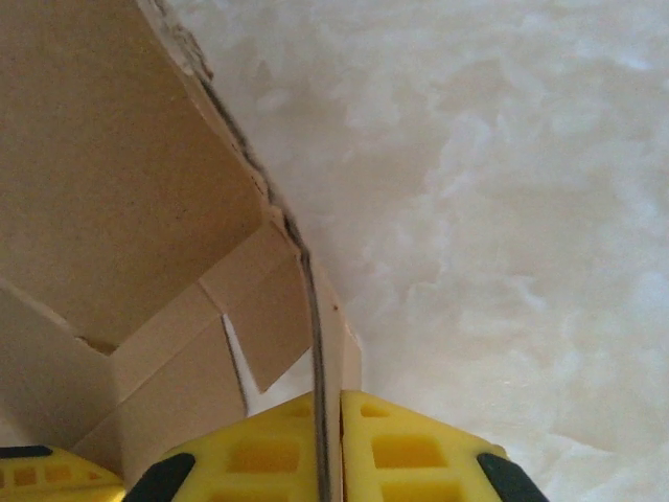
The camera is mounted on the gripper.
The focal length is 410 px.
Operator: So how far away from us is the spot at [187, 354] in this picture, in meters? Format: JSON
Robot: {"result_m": 0.199}
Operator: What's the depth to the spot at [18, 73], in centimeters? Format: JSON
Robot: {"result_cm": 20.3}
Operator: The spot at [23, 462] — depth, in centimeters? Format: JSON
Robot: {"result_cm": 17.0}
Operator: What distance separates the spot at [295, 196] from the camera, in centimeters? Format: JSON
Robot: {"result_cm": 20.9}
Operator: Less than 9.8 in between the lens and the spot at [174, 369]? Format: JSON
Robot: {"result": true}
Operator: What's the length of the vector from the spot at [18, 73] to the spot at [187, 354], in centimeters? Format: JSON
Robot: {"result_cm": 16.3}
